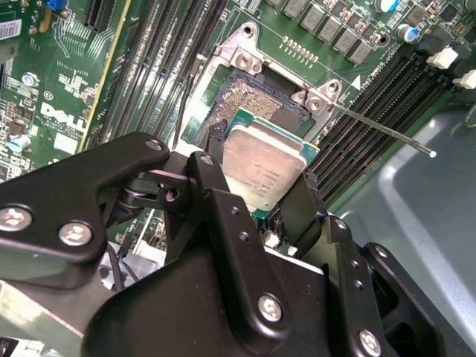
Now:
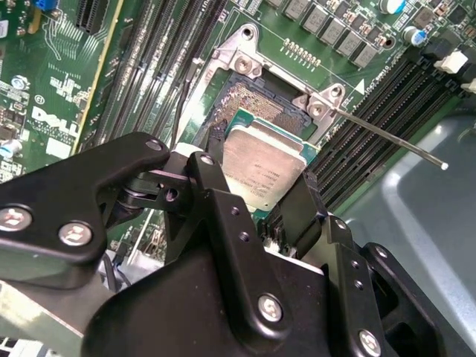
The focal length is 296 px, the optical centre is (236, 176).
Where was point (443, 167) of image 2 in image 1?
[432, 155]
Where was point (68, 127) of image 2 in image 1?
[75, 122]
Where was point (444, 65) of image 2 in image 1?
[436, 61]
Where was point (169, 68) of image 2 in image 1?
[173, 64]
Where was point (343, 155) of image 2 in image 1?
[341, 149]
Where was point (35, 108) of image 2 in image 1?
[44, 104]
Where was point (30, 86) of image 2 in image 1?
[40, 83]
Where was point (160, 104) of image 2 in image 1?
[164, 100]
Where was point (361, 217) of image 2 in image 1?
[358, 209]
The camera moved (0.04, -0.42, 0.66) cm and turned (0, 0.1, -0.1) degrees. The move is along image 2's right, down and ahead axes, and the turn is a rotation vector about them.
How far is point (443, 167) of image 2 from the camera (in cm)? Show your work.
Same point in image 1: (432, 155)
Lens distortion: small
Corrected for the turn = (432, 155) rotated by (0, -0.1, 0.1) degrees = (431, 155)
Parallax in x = 431 - 443 = -12 px
Pixels from centre = 431 - 236 = 195 px
Depth = (focal length * move right - pixels from centre * move ahead) / parallax = (296 * 0.04 - 195 * 0.66) / (-12) = (11.84 - 128.7) / (-12) = -116.86 / (-12) = 9.7 cm
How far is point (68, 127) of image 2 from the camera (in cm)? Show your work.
Same point in image 1: (75, 122)
Lens distortion: small
Corrected for the turn = (75, 122) rotated by (0, -0.1, 0.1) degrees = (74, 122)
Parallax in x = 74 - 68 = 6 px, too small to triangulate
Depth by eye ≈ 17.2 cm
